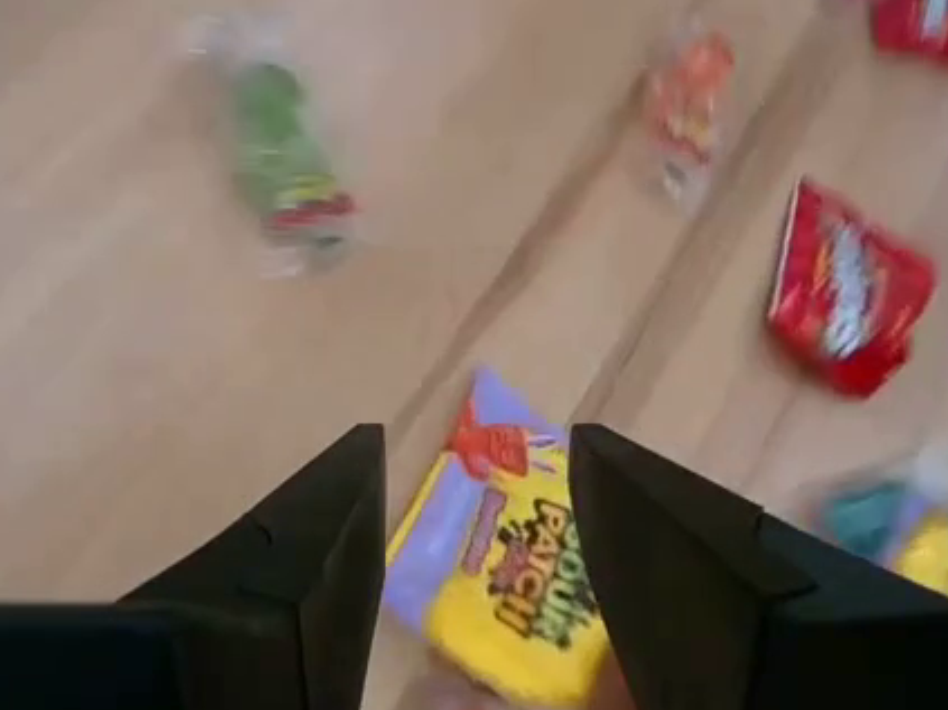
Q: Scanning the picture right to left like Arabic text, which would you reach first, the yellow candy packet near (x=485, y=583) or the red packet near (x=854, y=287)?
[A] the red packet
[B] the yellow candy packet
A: A
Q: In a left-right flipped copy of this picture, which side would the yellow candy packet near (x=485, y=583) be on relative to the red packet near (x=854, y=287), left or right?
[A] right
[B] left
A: A
